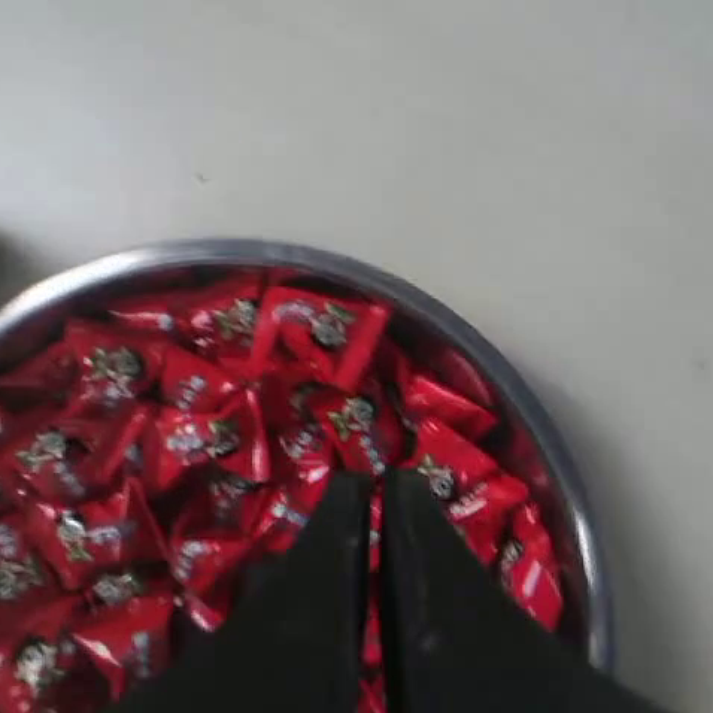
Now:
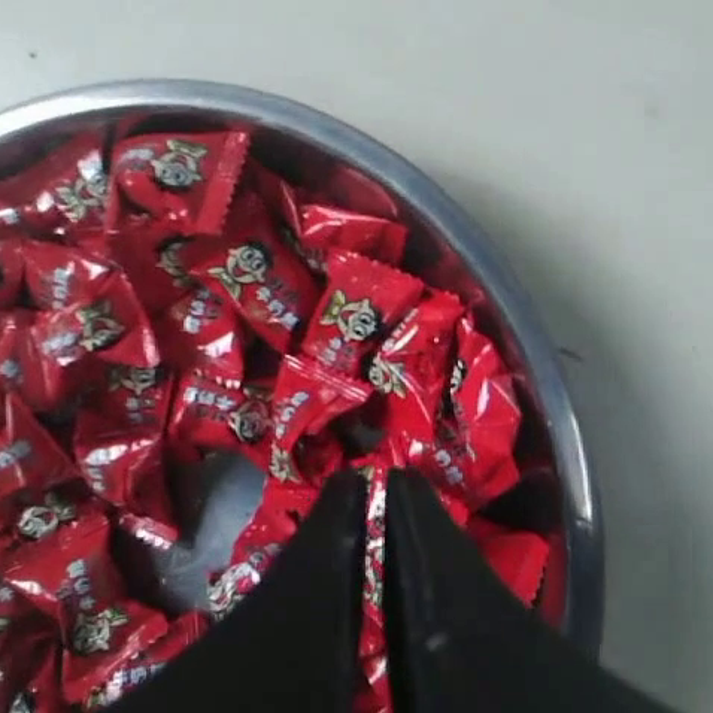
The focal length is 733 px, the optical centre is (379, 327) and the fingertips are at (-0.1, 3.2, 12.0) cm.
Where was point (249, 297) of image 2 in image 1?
[353, 442]
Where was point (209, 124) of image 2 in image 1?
[358, 296]
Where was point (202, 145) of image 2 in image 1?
[352, 314]
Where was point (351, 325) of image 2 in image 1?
[432, 487]
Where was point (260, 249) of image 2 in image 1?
[371, 405]
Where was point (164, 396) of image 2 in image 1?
[254, 505]
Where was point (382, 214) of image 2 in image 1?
[477, 400]
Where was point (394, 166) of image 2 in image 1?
[496, 363]
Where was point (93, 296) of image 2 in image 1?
[218, 407]
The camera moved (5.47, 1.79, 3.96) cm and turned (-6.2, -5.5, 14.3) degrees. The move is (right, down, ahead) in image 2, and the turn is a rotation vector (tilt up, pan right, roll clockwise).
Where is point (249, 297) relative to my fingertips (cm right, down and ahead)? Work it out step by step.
Same point in image 1: (353, 442)
Lens distortion: small
Without the rotation = (353, 442) rotated by (6.2, 5.5, -14.3) degrees = (442, 357)
Parallax in x = 442 - 249 = 193 px
Pixels from centre = 442 - 379 = 63 px
Depth = (focal length * move right - pixels from centre * move ahead) / parallax = (733 * 5.47 - 63 * 3.96) / 193 = (4009.51 - 249.48) / 193 = 3760.03 / 193 = 19.5 cm
Right of the camera = (x - centre x) * depth / focal length = (249 - 379) * 19.5 / 733 = -3.5 cm
Down from the camera = (y - centre y) * depth / focal length = (297 - 327) * 19.5 / 733 = -0.8 cm
From the fingertips = (right, down, depth) - fingertips = (-3.5, -0.8, 19.5) - (-0.1, 3.2, 12.0) = (-3.4, -4.0, 7.5) cm
Would the fingertips close on that exact spot? no
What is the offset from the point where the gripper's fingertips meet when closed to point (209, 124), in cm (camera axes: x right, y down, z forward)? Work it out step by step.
Same point in image 1: (358, 296)
Lens distortion: small
Without the rotation = (358, 296) rotated by (6.2, 5.5, -14.3) degrees = (411, 214)
Parallax in x = 411 - 209 = 202 px
Pixels from centre = 411 - 379 = 32 px
Depth = (focal length * move right - pixels from centre * move ahead) / parallax = (733 * 5.47 - 32 * 3.96) / 202 = (4009.51 - 126.72) / 202 = 3882.79 / 202 = 19.2 cm
Right of the camera = (x - centre x) * depth / focal length = (209 - 379) * 19.2 / 733 = -4.5 cm
Down from the camera = (y - centre y) * depth / focal length = (124 - 327) * 19.2 / 733 = -5.3 cm
From the fingertips = (right, down, depth) - fingertips = (-4.5, -5.3, 19.2) - (-0.1, 3.2, 12.0) = (-4.4, -8.5, 7.2) cm
Would the fingertips close on that exact spot? no
